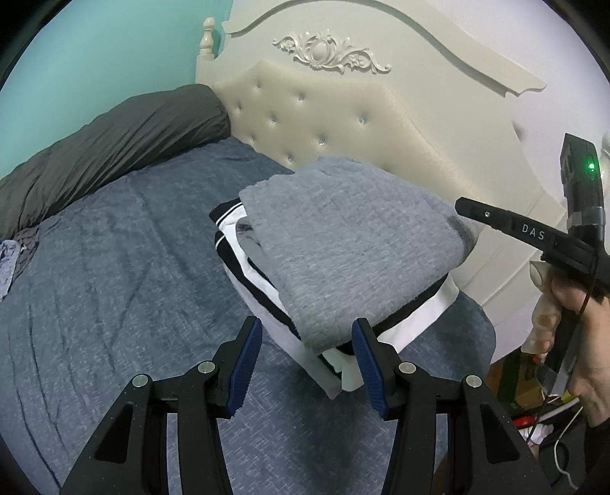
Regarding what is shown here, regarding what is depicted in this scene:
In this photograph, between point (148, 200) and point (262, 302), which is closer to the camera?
point (262, 302)

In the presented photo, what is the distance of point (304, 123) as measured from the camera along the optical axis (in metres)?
0.570

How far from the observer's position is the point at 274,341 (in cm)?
36.4

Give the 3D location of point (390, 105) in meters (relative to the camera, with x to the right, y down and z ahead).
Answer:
(0.180, -0.329, 0.402)

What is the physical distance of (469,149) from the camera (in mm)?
342

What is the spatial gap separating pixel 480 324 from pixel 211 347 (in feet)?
1.846

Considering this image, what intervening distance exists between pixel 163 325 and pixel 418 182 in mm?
580

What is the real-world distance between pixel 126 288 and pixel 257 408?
13.44 inches

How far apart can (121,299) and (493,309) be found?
832 millimetres

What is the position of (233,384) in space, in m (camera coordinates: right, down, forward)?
(-0.025, 0.044, 0.069)

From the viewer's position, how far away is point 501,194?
0.334 metres

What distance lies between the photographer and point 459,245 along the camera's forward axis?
0.213 m

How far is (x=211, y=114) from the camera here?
0.688 meters

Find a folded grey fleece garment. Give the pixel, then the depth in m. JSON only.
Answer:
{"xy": [355, 243], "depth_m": 0.203}

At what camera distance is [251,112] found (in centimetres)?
67.9

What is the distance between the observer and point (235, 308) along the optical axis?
15.57 inches

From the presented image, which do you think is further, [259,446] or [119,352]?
[119,352]

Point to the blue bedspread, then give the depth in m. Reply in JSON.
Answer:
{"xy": [114, 289], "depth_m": 0.356}

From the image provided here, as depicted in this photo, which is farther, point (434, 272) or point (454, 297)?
point (454, 297)
